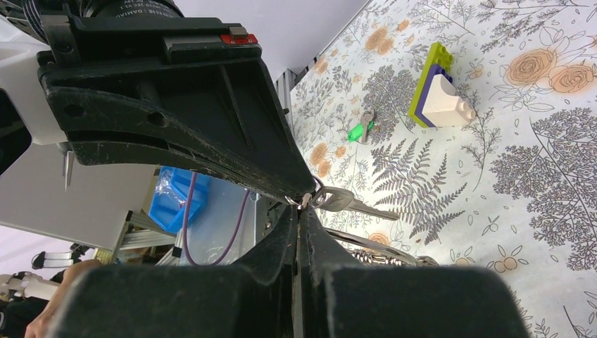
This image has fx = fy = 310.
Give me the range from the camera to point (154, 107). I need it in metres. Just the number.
0.137

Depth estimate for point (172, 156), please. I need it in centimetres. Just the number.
15.8

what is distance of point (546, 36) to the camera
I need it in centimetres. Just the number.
28.7

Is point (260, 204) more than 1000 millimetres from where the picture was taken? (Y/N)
N

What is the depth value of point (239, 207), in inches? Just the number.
26.7

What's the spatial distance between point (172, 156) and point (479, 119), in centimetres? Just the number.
29.3

